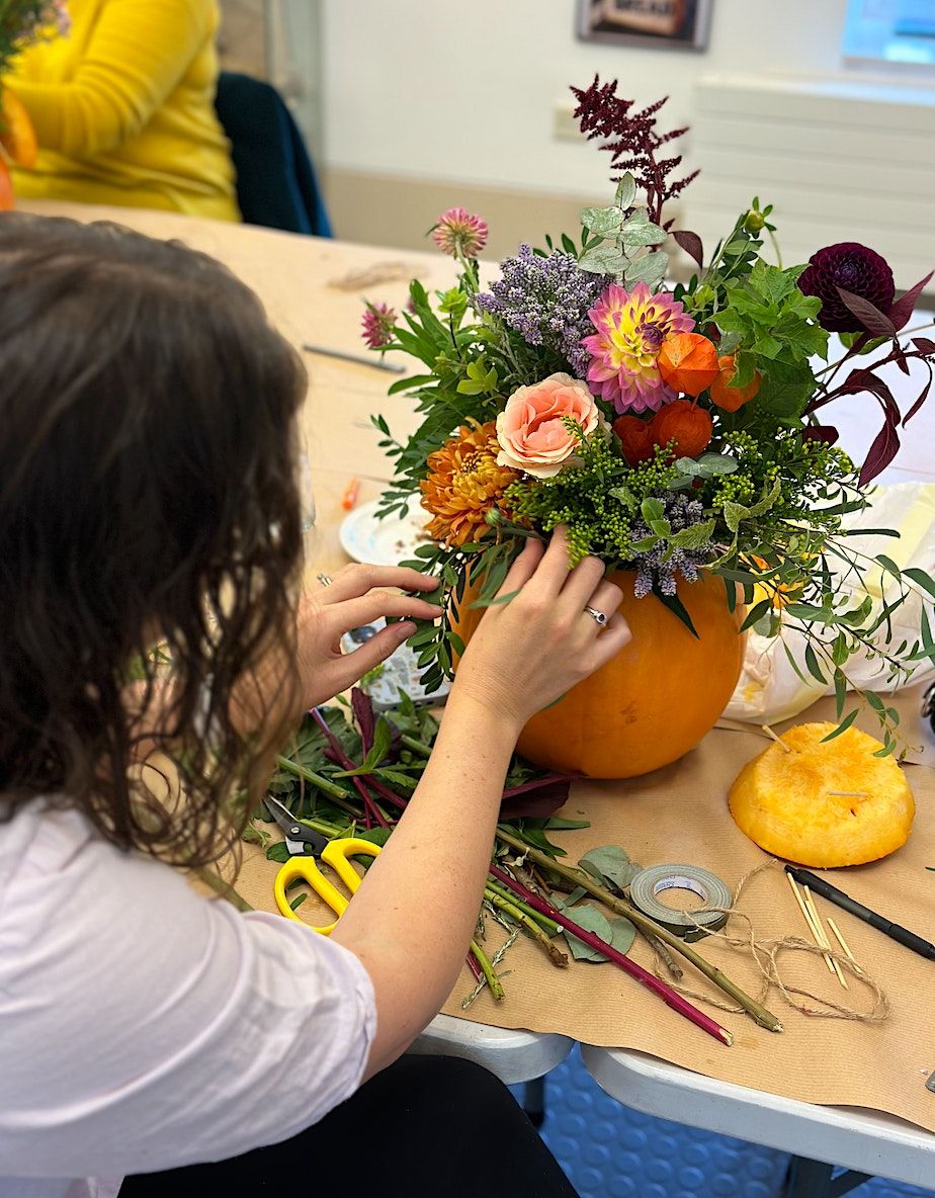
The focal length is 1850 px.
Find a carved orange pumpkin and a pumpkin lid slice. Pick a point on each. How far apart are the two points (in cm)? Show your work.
Carved orange pumpkin: pixel (642, 688), depth ≈ 133.0 cm
Pumpkin lid slice: pixel (824, 798), depth ≈ 132.2 cm
Gap in the image plane ≈ 15.2 cm
Depth gap = 133.0 − 132.2 = 0.8 cm
Total distance = √(gap in the image plane² + depth gap²) = √(15.2² + 0.8²) = 15.2 cm
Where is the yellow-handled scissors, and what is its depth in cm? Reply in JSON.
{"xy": [309, 865], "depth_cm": 128.5}
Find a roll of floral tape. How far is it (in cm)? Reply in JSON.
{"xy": [682, 882], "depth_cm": 128.8}
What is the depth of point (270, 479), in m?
1.044
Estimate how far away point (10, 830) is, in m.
1.028
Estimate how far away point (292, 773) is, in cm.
135.1
